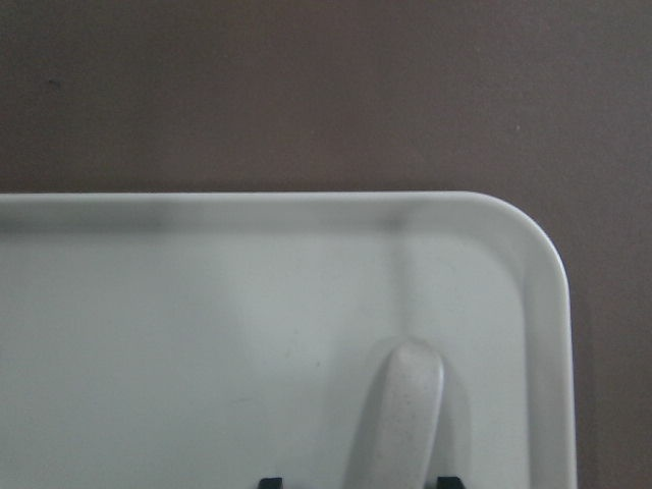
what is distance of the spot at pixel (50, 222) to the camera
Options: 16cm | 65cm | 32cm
16cm
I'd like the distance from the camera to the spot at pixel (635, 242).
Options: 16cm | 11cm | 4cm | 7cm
16cm
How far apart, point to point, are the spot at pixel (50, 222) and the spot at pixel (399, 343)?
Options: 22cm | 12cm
12cm
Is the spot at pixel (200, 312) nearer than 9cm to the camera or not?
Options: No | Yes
No
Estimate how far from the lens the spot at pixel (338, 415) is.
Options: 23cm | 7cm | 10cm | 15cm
15cm
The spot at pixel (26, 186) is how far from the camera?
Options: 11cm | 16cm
16cm
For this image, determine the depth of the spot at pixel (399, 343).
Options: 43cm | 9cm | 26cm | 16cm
16cm
